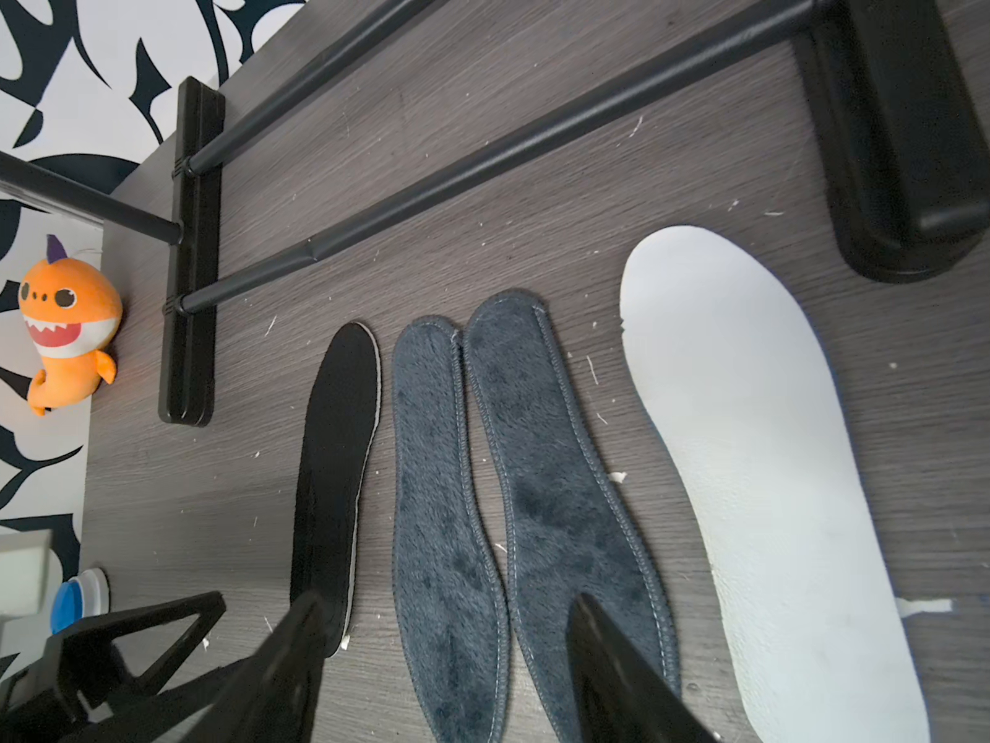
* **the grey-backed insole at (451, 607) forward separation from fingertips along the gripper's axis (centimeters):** 11
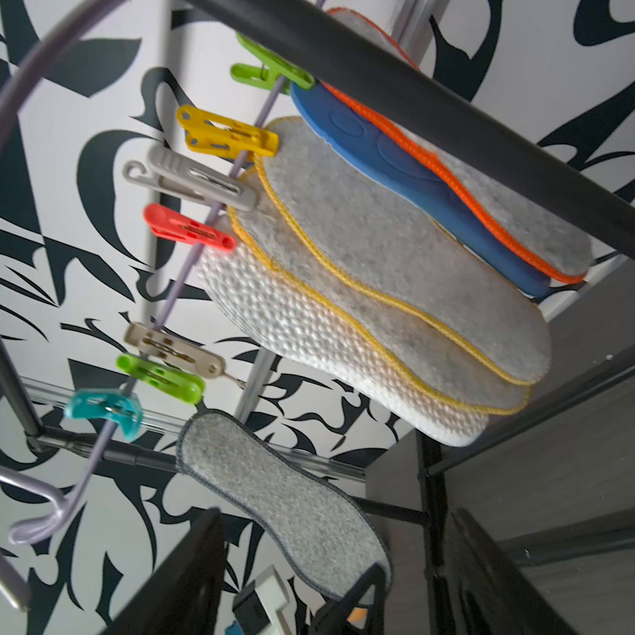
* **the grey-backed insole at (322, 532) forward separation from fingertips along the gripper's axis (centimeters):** 17
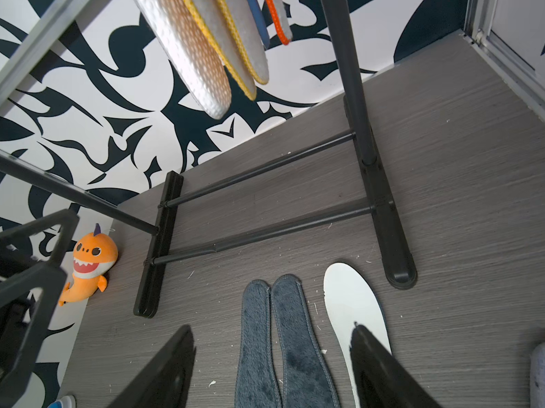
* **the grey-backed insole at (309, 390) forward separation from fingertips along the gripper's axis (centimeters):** 12
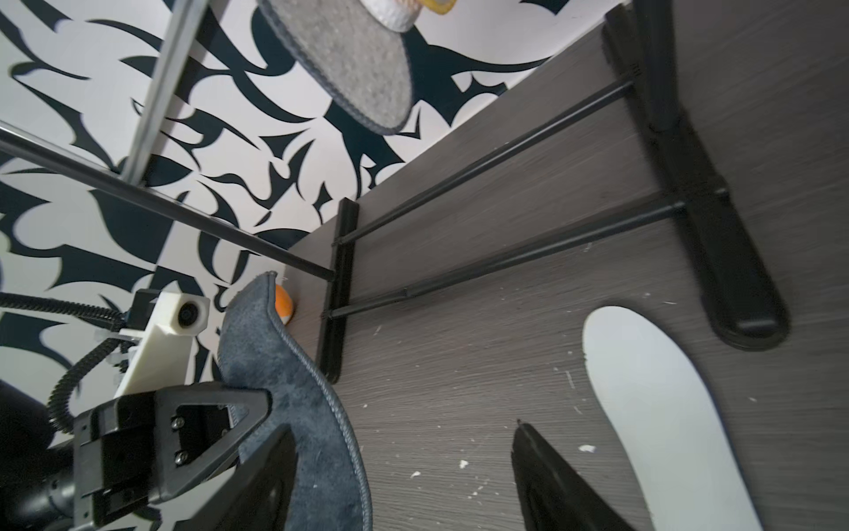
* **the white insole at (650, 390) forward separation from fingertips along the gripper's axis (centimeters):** 12
